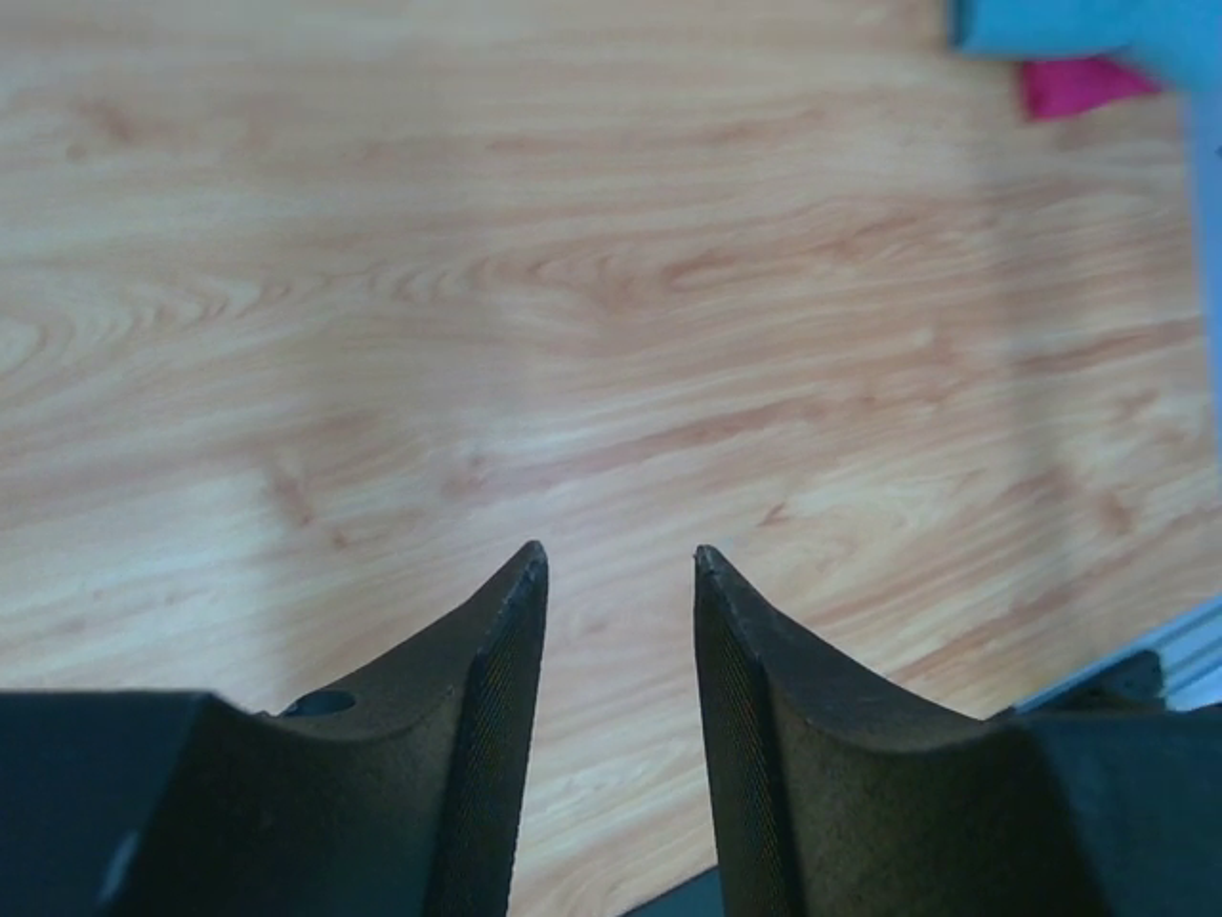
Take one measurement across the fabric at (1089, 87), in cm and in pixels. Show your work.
Real size ≈ 3.8 cm
Opposite edges: (1088, 58), (1091, 109)
Apparent size = √((1091 − 1088)² + (109 − 58)²) = 51 px
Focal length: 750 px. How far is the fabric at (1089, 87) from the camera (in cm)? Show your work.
Distance from the camera = focal length × real size ÷ apparent size = 750 × 3.8 ÷ 51 = 55.9 cm
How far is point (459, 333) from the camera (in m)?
0.391
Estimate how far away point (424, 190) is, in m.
0.383
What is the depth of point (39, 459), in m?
0.316
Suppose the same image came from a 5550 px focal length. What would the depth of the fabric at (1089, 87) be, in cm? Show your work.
Distance from the camera = focal length × real size ÷ apparent size = 5550 × 3.8 ÷ 51 = 413.5 cm
